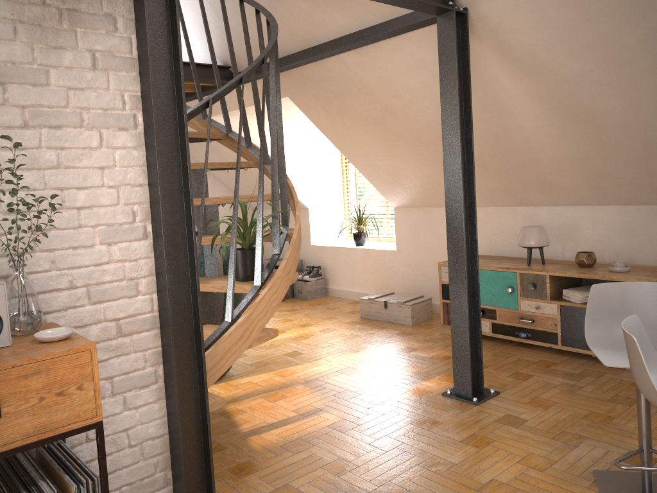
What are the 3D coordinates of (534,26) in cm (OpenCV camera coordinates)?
(120, -114, 331)

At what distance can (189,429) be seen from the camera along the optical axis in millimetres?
2304

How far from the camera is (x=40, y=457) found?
1.88 metres

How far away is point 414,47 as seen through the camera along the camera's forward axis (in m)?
3.90

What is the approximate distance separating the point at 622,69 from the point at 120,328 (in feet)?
9.93

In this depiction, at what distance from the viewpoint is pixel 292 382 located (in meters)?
4.02

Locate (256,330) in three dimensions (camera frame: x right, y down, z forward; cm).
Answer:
(-35, 52, 273)

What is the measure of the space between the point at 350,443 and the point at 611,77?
2589mm

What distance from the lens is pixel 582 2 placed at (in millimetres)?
3042

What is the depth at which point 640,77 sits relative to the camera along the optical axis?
3.29 meters

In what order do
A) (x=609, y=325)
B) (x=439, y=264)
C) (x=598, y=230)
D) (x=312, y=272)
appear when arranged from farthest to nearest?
(x=312, y=272) → (x=439, y=264) → (x=598, y=230) → (x=609, y=325)

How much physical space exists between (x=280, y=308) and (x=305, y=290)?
0.47 m

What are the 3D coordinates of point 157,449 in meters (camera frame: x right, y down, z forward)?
(-0.68, 0.90, 2.26)

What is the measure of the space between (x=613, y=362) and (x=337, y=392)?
196 centimetres

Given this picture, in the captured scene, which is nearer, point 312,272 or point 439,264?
point 439,264

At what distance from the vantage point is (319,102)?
5.01m

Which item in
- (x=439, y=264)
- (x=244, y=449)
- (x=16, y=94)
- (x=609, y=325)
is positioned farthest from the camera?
(x=439, y=264)

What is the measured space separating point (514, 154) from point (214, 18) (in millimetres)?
2648

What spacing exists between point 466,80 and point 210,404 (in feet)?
7.70

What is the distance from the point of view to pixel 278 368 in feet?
14.3

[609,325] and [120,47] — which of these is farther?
[609,325]

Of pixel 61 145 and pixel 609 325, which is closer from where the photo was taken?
pixel 61 145

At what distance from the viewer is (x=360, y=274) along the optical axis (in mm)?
6622
